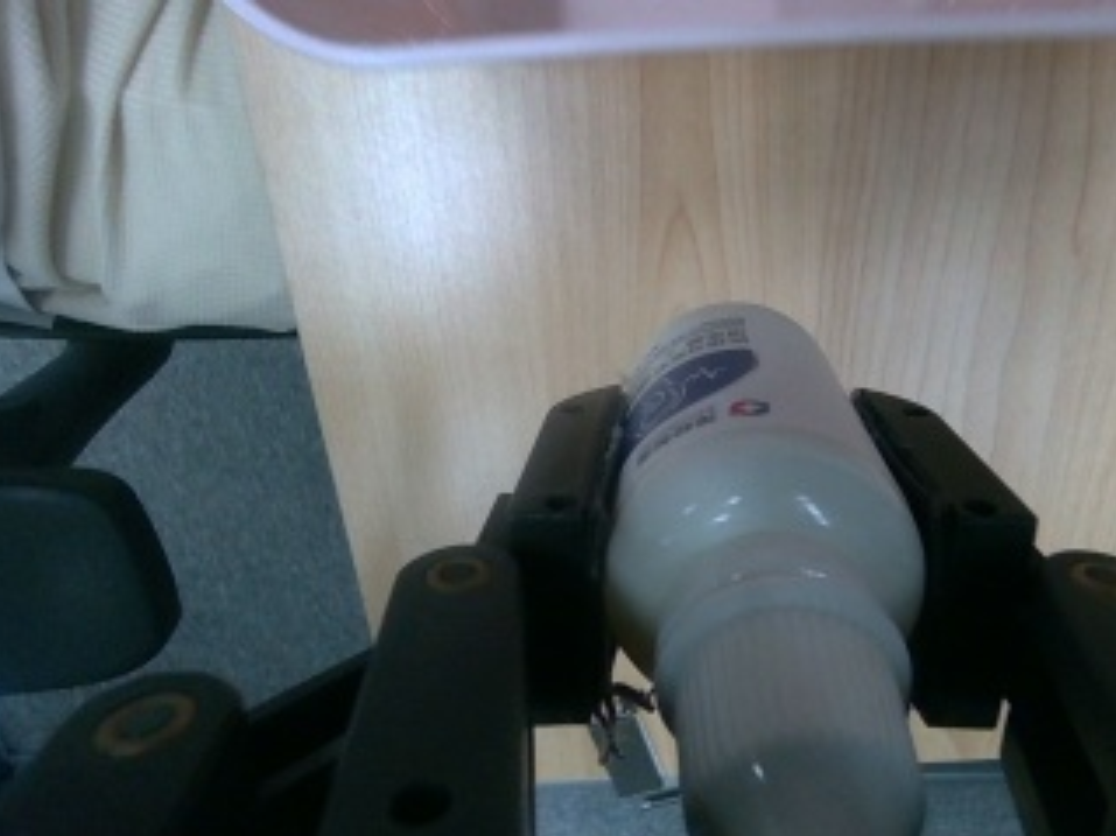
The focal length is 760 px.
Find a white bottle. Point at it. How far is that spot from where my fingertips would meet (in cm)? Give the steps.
Where the fingertips would meet: pixel (720, 463), depth ≈ 11.2 cm
White bottle: pixel (767, 550), depth ≈ 6.9 cm
Forward = object depth - fingertip depth = 6.9 - 11.2 = -4.3 cm
Right of the fingertips ≈ 0.1 cm
Down from the fingertips ≈ 0.5 cm
Straight-line distance = sqrt(forward^2 + right^2 + down^2) = sqrt((-4.3)^2 + 0.1^2 + 0.5^2) = 4.3 cm
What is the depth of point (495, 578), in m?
0.07
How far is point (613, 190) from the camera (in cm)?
23.2
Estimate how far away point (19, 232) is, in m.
0.27
